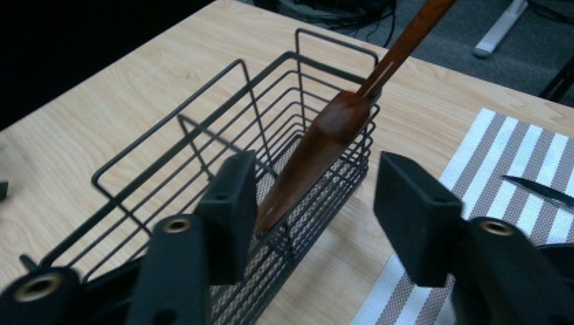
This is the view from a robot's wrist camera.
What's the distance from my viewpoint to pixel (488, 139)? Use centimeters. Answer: 31 centimeters
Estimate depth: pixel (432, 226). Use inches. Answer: 3 inches
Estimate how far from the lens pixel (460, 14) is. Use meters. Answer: 1.53 meters
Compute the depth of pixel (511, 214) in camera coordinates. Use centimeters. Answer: 26 centimeters
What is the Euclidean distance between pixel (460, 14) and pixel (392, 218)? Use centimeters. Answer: 185 centimeters
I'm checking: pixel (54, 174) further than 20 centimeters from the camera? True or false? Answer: true
